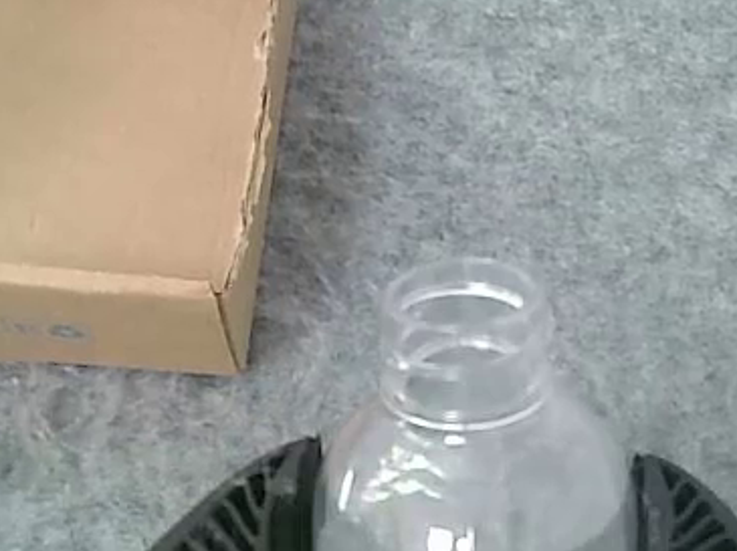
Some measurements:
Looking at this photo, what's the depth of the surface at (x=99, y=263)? Seen from the camera, the surface at (x=99, y=263) lies at a depth of 295 mm.
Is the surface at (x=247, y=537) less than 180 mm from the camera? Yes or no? yes
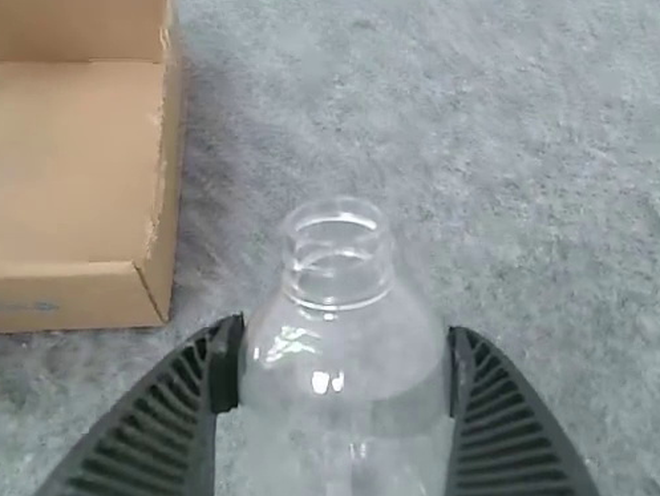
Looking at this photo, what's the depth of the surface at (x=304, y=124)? Seen from the camera, the surface at (x=304, y=124) lies at a depth of 351 mm.
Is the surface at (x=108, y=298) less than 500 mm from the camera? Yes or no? yes
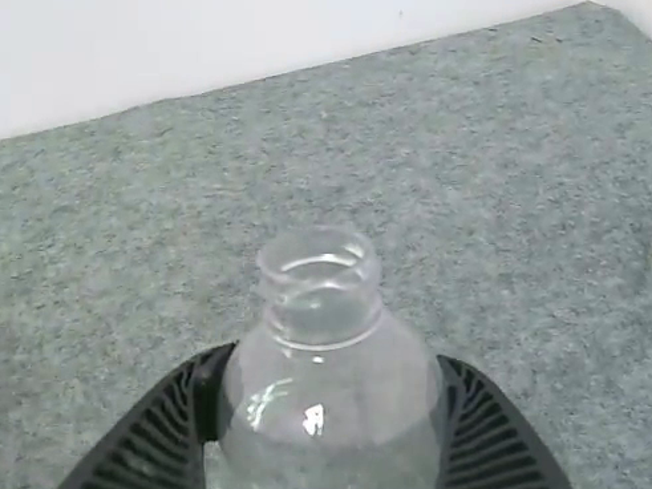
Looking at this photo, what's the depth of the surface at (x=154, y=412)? Seen from the camera, the surface at (x=154, y=412) lies at a depth of 104 mm.
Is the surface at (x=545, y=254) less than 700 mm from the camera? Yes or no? yes
